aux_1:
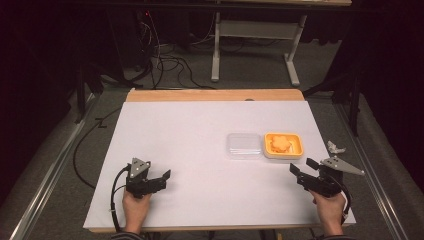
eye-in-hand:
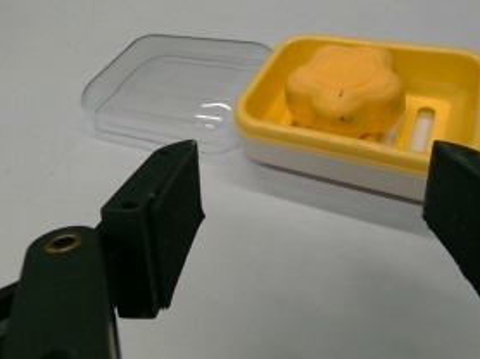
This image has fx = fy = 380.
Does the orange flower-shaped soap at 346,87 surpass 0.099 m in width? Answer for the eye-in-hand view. No
